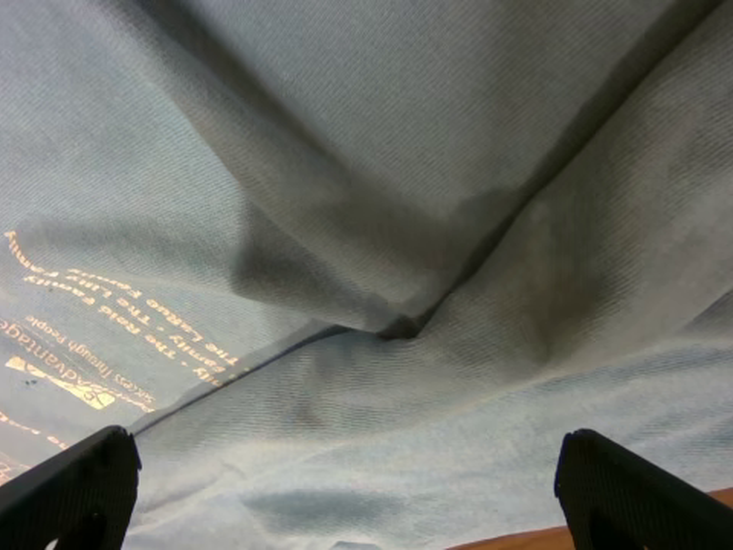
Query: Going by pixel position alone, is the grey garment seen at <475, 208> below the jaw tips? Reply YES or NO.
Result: NO.
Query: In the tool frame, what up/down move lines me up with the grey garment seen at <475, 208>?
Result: The up/down move of the end effector in its own frame that lines it up with the grey garment seen at <475, 208> is 0.038 m up.
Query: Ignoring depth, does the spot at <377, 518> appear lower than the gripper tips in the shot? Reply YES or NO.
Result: YES.
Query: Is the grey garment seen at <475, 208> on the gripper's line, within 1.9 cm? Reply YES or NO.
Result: NO.
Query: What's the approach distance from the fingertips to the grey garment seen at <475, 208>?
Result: Along where the gripper points, the separation between its tips and the grey garment seen at <475, 208> is 0.037 m.
